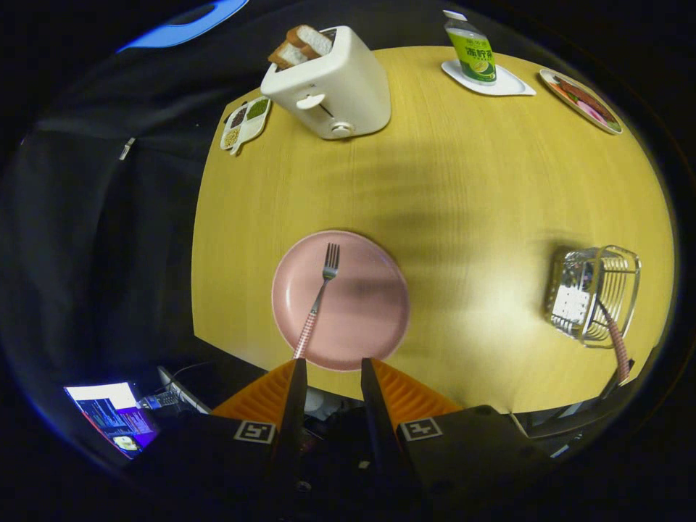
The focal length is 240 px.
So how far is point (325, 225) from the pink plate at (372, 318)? approx. 16.9cm
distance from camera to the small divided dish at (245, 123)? approx. 45.3cm
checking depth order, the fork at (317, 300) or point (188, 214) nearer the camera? the fork at (317, 300)
